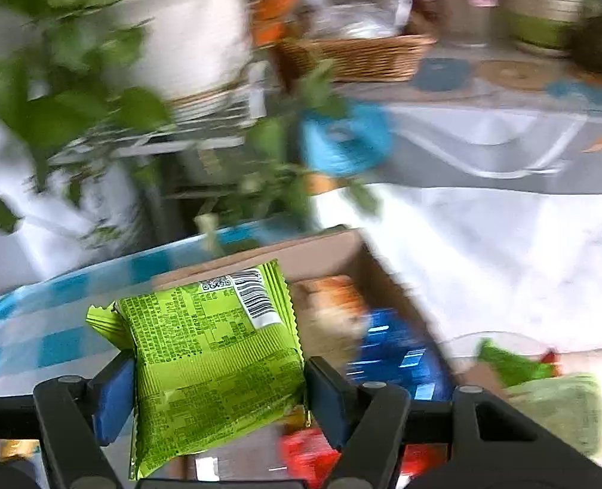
Distance of the point at (509, 325) relative to the point at (534, 262)? Give it in centimetres. Return JSON. -> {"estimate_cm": 12.2}
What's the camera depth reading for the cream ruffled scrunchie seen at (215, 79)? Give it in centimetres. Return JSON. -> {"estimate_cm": null}
